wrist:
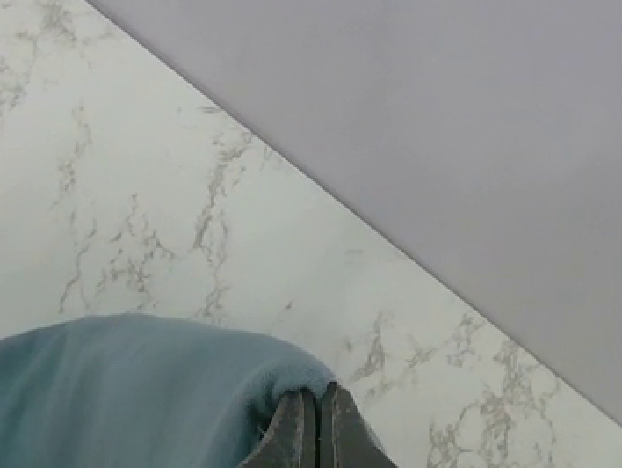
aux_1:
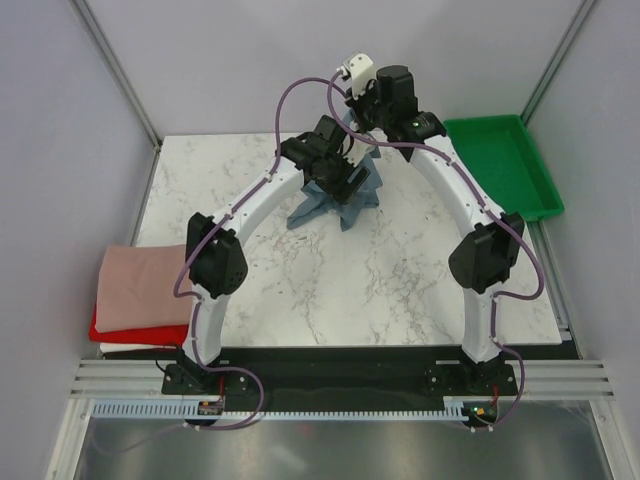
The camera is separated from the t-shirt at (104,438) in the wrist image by 11.6 inches.
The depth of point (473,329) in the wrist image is 19.9 inches.
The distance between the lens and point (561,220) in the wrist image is 15.9 inches.
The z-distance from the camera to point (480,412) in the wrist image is 18.9 inches.
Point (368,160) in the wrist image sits 18.7 inches from the camera.
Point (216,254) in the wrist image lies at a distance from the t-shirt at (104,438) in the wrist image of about 7.9 inches.
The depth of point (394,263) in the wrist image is 20.2 inches.
